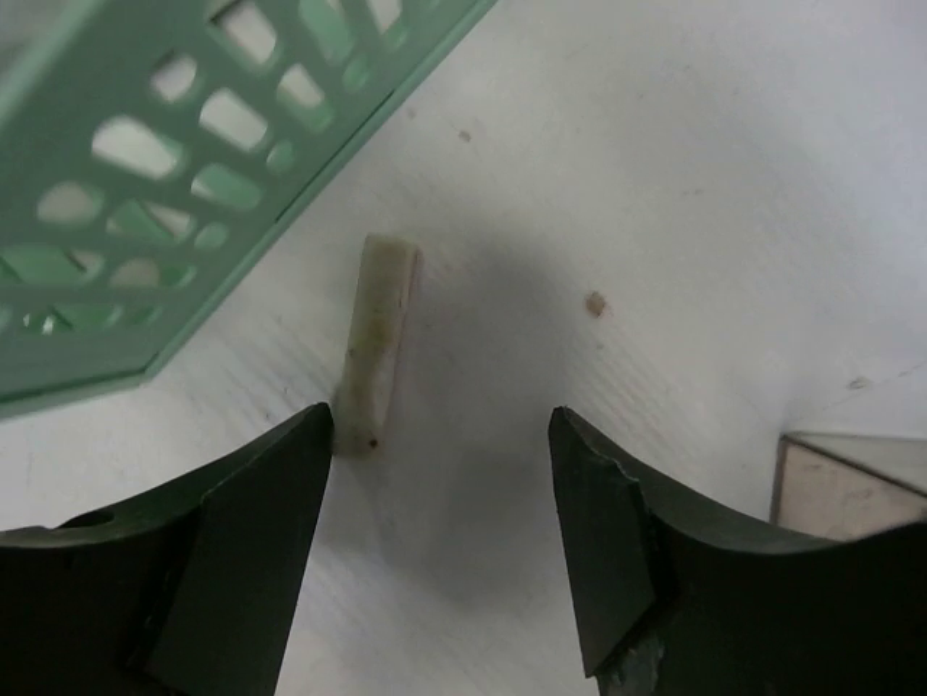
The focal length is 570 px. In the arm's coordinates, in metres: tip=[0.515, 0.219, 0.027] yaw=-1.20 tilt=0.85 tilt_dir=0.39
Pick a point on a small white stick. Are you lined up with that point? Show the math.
Small white stick: pixel (377, 341)
Spot straight below the gripper: (441, 417)
Offset right in the image ~ -0.014 m
Offset up in the image ~ 0.021 m
Image right, in the arm's axes = (cos(yaw), sin(yaw)) = (cos(-1.20), sin(-1.20)) = (0.362, -0.932)
Image up, in the arm's axes = (-sin(yaw), cos(yaw)) = (0.932, 0.362)
Move = offset right * image right + offset up * image up = -0.014 * (0.362, -0.932) + 0.021 * (0.932, 0.362) = (0.015, 0.021) m
Goal = tip + move = (0.515, 0.219) + (0.015, 0.021) = (0.530, 0.240) m
Length of the move = sqrt(0.015**2 + 0.021**2) = 0.026 m
Lined up (within 0.02 m)? 0.026 >= 0.02, so no
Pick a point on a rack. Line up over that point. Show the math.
Rack: pixel (174, 189)
Spot straight below the gripper: (441, 417)
Offset right in the image ~ -0.043 m
Offset up in the image ~ 0.047 m
Image right, in the arm's axes = (cos(yaw), sin(yaw)) = (cos(-1.20), sin(-1.20)) = (0.362, -0.932)
Image up, in the arm's axes = (-sin(yaw), cos(yaw)) = (0.932, 0.362)
Move = offset right * image right + offset up * image up = -0.043 * (0.362, -0.932) + 0.047 * (0.932, 0.362) = (0.028, 0.057) m
Goal = tip + move = (0.515, 0.219) + (0.028, 0.057) = (0.543, 0.276) m
Length of the move = sqrt(0.028**2 + 0.057**2) = 0.064 m
Lined up before moving (within 0.02 m)? 0.064 >= 0.02, so no
